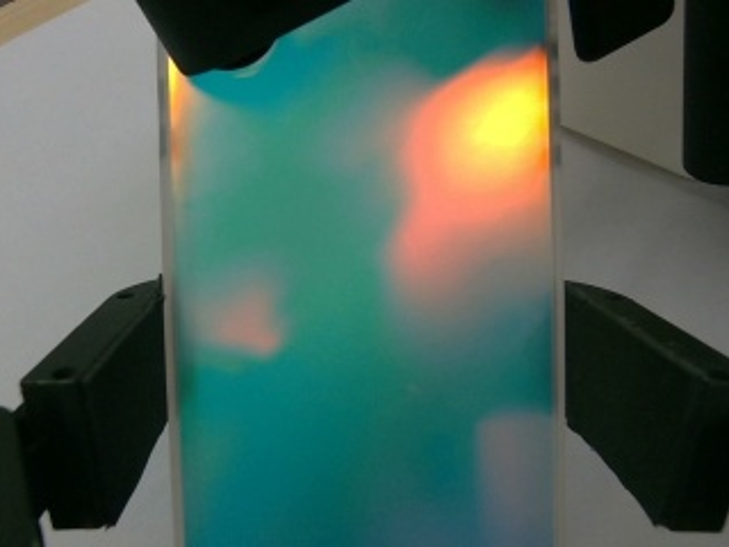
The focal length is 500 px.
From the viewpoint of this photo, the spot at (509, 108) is 3.3 in away.
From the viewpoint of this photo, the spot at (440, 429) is 3.3 in away.
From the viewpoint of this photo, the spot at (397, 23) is 3.2 in away.
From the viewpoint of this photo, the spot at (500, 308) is 3.3 in away.
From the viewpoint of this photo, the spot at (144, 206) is 9.2 in away.
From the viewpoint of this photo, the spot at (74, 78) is 11.4 in away.
